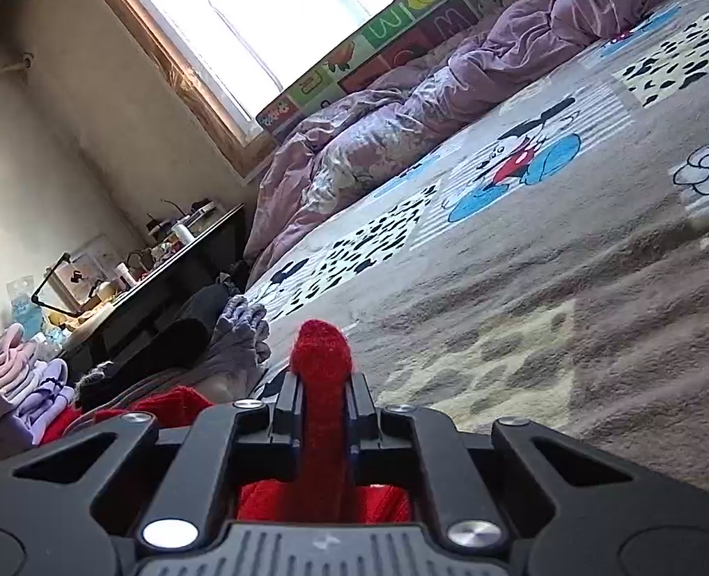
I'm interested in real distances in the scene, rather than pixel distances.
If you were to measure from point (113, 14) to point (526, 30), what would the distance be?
1722mm

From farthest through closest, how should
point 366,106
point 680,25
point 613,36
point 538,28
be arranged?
point 366,106 → point 538,28 → point 613,36 → point 680,25

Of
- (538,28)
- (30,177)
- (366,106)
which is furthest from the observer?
(30,177)

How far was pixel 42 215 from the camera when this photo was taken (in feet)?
6.73

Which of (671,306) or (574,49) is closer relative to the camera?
(671,306)

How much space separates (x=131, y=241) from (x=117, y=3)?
1.16 m

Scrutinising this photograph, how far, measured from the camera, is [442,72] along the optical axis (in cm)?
130.9

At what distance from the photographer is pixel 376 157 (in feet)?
4.50

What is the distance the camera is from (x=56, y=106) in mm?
2218

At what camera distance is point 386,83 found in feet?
5.03

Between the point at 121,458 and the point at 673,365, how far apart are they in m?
0.21

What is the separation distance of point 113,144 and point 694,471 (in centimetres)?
253.4

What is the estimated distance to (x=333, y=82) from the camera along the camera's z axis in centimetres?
168.5

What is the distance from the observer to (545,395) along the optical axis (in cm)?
23.6

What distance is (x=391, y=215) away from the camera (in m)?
0.90

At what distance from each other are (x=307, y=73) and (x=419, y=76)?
44.1 centimetres

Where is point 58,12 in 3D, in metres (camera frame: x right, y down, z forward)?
(-1.409, -1.312, 1.927)

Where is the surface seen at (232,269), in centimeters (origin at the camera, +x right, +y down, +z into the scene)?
(-47.6, -6.9, 198.7)

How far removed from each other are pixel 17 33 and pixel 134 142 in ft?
3.34

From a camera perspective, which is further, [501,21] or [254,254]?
[254,254]

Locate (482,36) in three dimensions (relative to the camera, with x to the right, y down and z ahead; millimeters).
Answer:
(371, -699, 1305)

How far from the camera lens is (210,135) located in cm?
200.1
